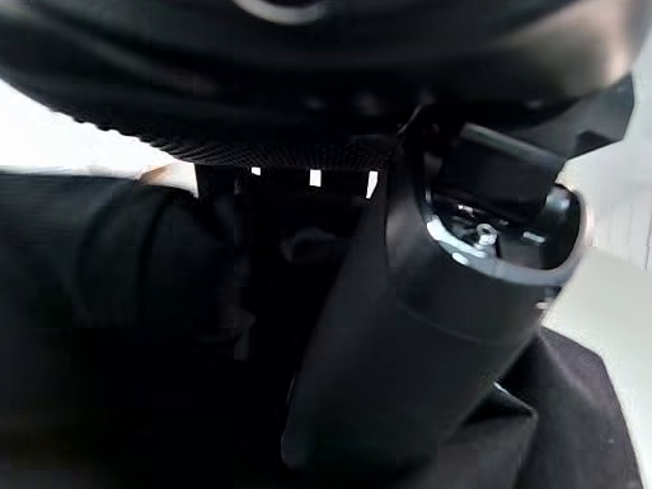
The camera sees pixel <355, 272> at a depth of 6.7 cm.
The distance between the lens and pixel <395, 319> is 6.1 cm.
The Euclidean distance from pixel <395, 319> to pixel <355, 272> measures 1.1 cm.
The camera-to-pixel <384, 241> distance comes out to 6.0 cm.
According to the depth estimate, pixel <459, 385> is 6.5 cm from the camera.
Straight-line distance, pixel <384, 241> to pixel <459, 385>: 2.8 cm.
